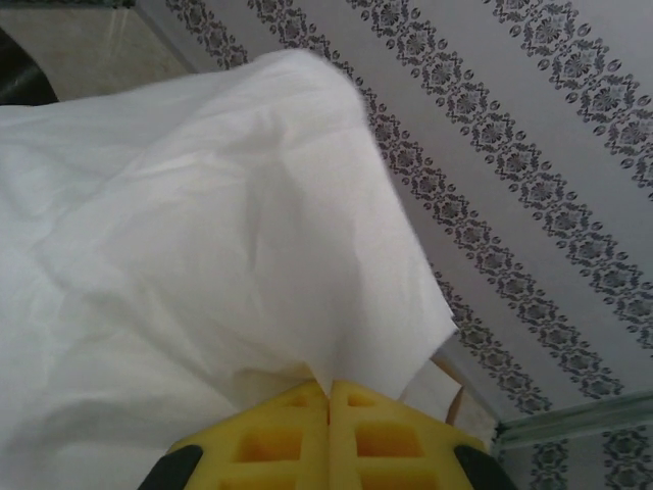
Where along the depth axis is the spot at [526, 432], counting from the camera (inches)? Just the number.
31.8
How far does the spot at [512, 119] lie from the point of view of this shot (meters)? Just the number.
0.593
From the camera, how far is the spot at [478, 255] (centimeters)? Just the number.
71.6
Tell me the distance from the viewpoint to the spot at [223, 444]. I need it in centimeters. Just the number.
6.4
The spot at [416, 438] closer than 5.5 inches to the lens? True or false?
true
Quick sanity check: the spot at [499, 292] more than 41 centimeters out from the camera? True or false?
true
